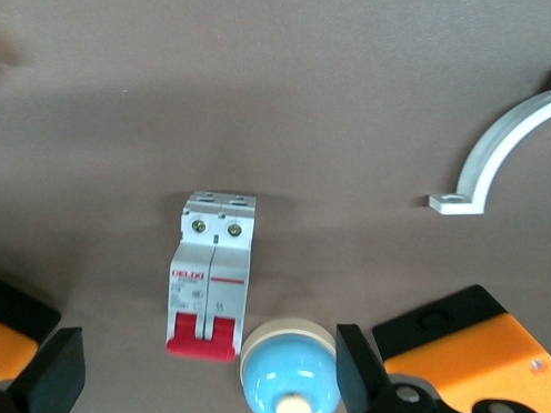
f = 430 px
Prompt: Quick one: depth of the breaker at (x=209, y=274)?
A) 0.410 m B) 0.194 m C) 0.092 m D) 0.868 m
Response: B

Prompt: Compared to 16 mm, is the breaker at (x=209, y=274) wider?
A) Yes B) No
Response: A

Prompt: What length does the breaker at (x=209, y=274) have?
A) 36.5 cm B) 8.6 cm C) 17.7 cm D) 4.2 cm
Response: B

